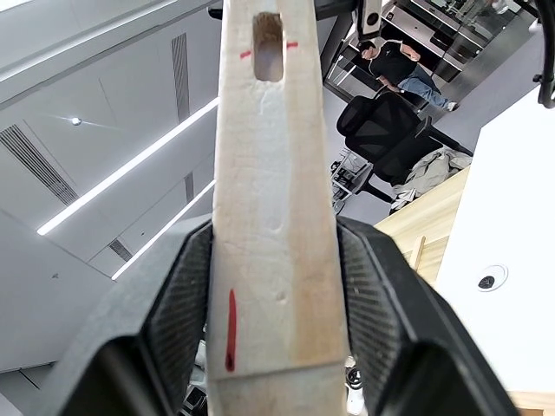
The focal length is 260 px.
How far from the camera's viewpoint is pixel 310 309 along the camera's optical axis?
74 millimetres

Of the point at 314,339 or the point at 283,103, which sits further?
the point at 283,103

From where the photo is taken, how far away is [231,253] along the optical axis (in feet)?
0.257

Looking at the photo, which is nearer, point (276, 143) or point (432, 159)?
point (276, 143)

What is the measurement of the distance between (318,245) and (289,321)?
0.90 inches

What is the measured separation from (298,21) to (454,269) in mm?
578

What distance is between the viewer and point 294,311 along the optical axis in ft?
0.242

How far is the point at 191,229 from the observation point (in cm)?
7.5

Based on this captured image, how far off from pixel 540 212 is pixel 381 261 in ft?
1.824

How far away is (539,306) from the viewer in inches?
13.29

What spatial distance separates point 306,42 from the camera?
0.102m

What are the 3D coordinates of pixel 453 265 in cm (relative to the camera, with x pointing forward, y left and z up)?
(53.6, -36.3, -10.5)

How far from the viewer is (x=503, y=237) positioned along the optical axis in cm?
47.0

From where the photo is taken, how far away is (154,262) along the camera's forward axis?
6.4cm

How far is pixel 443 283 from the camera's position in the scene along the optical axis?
1.727 ft

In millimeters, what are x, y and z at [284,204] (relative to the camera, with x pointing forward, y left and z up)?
(82, -3, 3)

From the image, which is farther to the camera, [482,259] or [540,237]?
[482,259]

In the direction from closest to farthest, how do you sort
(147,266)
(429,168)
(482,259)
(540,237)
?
(147,266) → (540,237) → (482,259) → (429,168)

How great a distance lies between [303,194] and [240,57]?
2.29 inches

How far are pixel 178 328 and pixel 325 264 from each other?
0.138ft

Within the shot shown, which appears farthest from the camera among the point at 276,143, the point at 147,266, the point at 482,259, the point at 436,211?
the point at 436,211

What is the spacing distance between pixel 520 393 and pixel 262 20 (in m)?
0.439

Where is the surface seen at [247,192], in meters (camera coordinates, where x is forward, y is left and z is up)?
(0.084, 0.009, 0.007)
